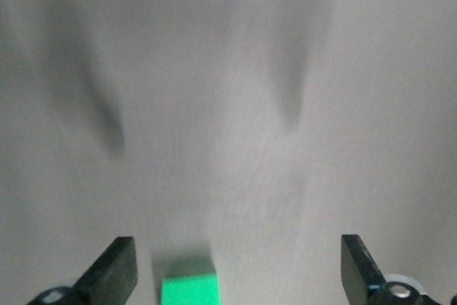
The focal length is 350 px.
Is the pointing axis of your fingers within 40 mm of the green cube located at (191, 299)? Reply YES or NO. NO.
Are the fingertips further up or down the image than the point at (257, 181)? Down.
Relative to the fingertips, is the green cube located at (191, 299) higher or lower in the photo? Lower.
